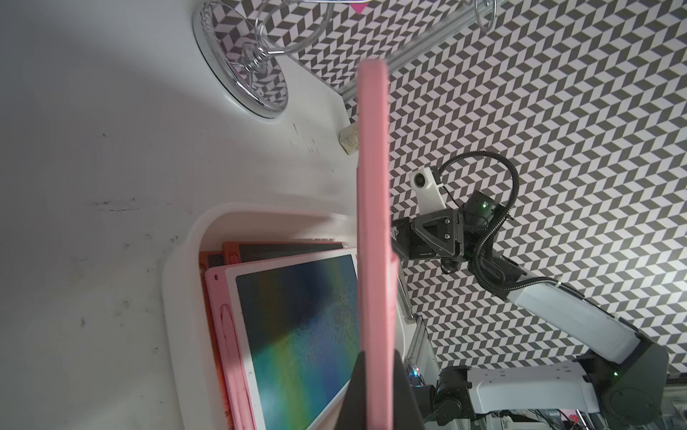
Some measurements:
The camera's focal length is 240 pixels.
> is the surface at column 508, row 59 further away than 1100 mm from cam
no
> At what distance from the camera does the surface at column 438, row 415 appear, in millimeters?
426
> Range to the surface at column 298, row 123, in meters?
0.519
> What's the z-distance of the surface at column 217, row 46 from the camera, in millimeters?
331
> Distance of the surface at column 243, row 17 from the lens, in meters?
0.367
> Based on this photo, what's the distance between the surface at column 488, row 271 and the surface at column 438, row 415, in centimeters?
25.8
